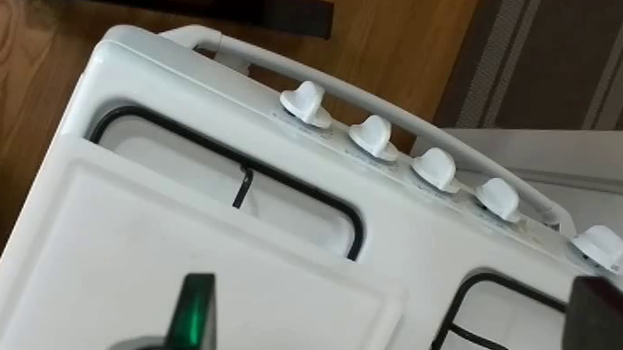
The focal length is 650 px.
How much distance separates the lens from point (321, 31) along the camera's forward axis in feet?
4.425

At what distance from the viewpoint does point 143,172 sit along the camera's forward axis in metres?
0.449

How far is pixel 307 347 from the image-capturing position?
49.5 cm

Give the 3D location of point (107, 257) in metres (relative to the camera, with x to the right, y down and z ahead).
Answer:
(-0.142, 0.057, 0.443)

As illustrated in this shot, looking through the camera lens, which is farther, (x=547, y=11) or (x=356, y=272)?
(x=547, y=11)

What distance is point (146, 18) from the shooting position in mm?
1300

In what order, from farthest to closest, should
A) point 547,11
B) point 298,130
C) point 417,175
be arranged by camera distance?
point 547,11 → point 417,175 → point 298,130

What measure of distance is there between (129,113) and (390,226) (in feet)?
0.763

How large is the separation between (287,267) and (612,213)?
1.597ft

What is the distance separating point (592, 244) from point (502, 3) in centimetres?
85.8

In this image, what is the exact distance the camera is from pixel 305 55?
1404 mm

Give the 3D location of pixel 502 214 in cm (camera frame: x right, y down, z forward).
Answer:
(17.4, 3.7, 61.0)

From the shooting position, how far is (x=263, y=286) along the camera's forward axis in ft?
1.577

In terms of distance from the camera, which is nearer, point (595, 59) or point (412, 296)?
point (412, 296)

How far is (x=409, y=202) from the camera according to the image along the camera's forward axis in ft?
1.839

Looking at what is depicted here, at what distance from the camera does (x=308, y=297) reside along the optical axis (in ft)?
1.616

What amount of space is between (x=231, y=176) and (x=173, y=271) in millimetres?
94

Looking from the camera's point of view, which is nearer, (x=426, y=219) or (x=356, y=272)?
(x=356, y=272)

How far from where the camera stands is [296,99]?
0.566 meters

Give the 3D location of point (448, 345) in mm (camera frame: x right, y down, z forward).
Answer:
(123, 154, 586)

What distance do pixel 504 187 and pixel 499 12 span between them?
878 mm

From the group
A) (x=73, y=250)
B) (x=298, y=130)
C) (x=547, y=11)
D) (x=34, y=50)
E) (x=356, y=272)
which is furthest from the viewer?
(x=547, y=11)

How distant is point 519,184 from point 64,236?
44.4 cm
